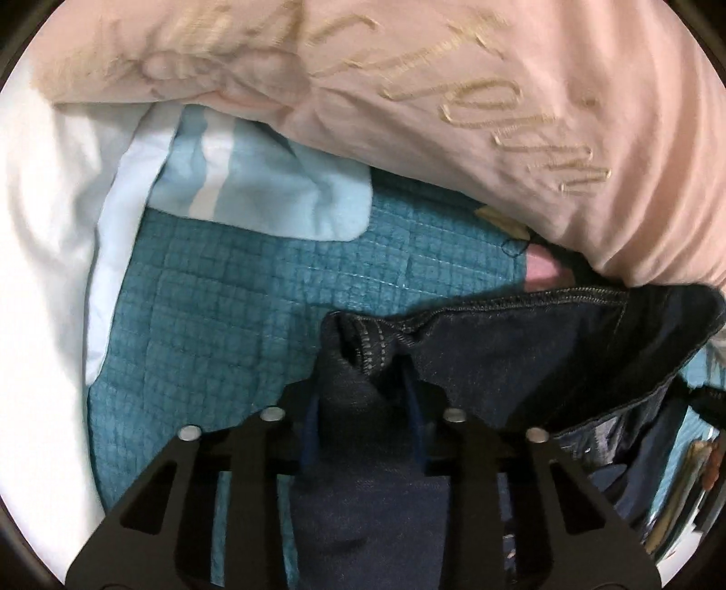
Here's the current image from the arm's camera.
The teal quilted bedspread at (218, 309) is at a depth of 131 mm.
The light blue cloth at (272, 191) lies at roughly 136 mm from the camera.
The point at (438, 365) is at a depth of 128 mm.
The depth gap between the point at (203, 444) and the farther point at (310, 282) is 78 mm.
The camera sees the point at (226, 141) at a depth of 127 mm.
Out of the point at (434, 395) and the point at (169, 398), closest to the camera is the point at (434, 395).
The estimated depth of the point at (551, 364) from the camera is 131 mm.
